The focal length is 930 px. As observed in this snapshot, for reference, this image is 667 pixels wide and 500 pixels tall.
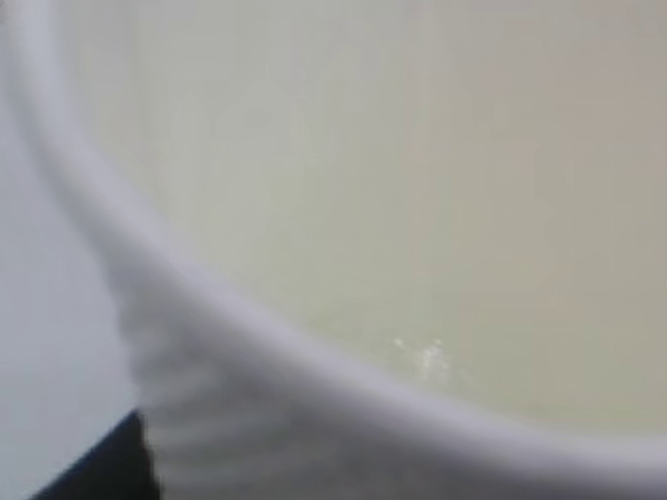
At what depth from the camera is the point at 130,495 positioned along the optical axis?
0.079 metres

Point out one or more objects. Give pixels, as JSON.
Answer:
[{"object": "cup", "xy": [510, 289]}]

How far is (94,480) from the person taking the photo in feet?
0.264

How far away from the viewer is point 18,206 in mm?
440

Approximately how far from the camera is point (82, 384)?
0.351 meters
